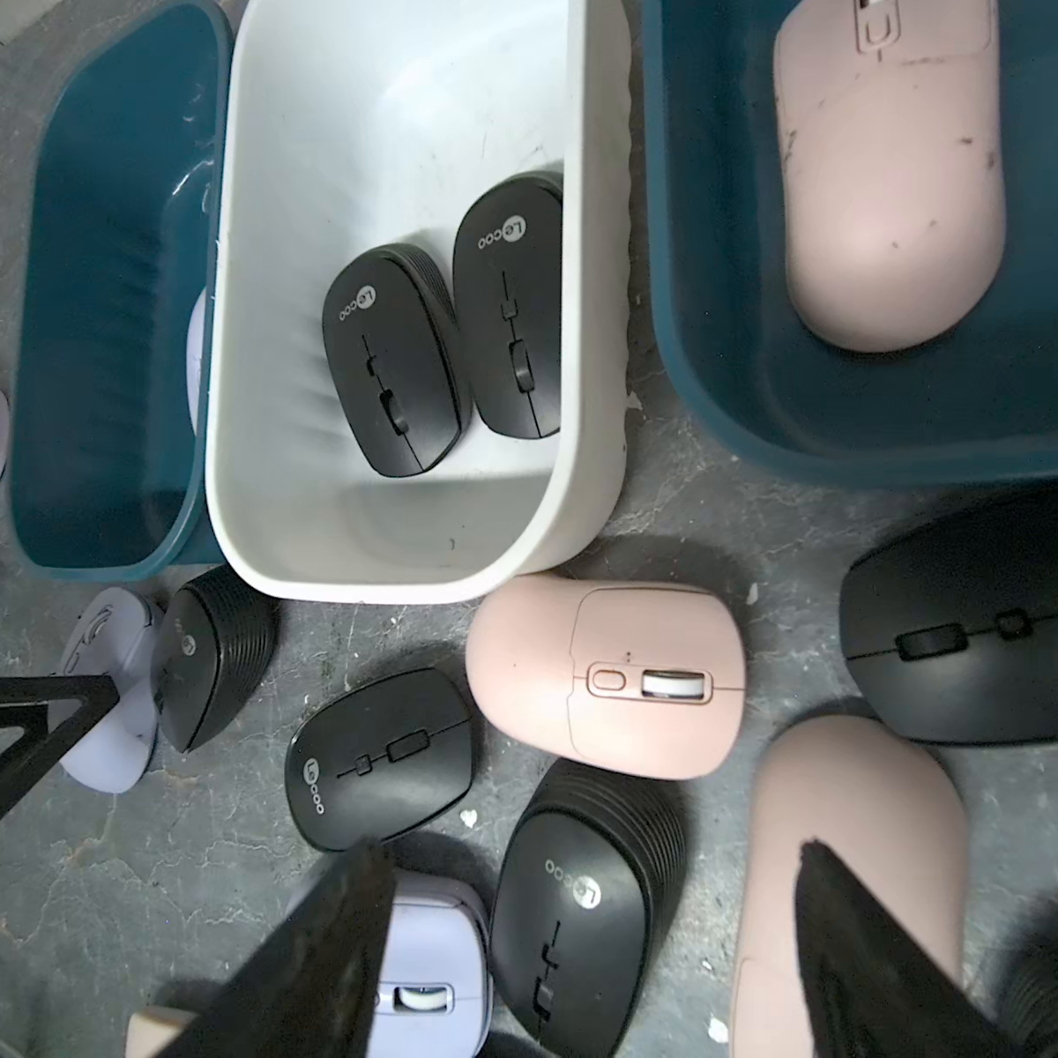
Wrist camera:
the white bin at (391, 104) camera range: 28.0 centimetres.
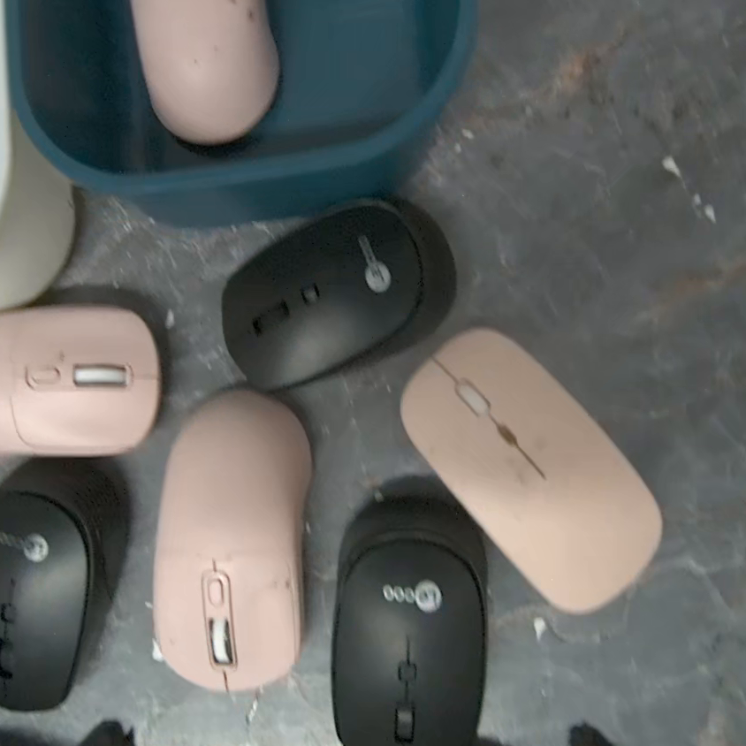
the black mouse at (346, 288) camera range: 22.8 centimetres.
